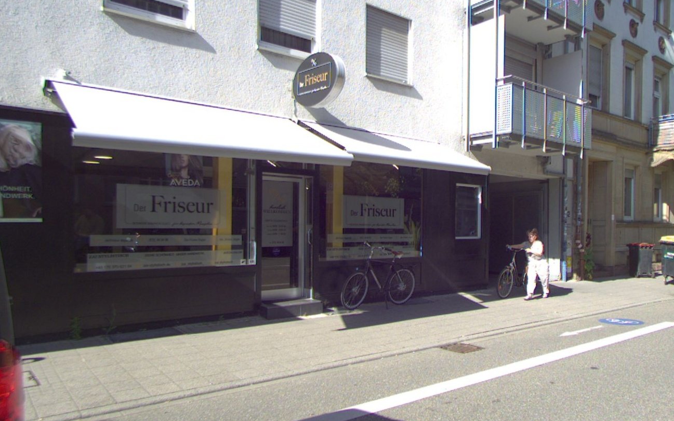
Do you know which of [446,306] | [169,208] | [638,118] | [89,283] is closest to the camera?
[89,283]

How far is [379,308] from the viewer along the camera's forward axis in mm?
9113

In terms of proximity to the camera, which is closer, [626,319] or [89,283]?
[89,283]

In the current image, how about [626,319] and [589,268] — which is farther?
[589,268]

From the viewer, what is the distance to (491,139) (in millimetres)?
11050

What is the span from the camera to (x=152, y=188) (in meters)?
7.50

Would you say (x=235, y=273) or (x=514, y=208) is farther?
(x=514, y=208)

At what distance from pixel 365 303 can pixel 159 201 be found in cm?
406

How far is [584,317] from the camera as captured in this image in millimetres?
8828

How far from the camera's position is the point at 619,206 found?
608 inches

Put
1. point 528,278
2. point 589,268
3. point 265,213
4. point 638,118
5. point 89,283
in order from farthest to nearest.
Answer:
point 638,118 > point 589,268 > point 528,278 > point 265,213 > point 89,283

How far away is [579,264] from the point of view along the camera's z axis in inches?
553

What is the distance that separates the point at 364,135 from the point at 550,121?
4.77 metres

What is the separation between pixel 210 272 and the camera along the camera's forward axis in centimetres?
791

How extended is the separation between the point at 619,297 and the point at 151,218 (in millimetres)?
9790

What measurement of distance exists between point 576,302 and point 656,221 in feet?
30.0

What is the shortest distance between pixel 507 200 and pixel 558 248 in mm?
2140

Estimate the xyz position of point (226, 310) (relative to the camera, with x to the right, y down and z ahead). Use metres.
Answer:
(-1.69, 1.48, 8.04)

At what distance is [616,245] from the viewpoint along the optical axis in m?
15.3

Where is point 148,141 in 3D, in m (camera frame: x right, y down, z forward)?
(-1.98, -0.70, 5.63)

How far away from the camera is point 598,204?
1579 centimetres

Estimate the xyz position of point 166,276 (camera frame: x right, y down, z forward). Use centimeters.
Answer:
(-241, 91, 750)

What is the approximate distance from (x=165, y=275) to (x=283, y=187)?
258 centimetres
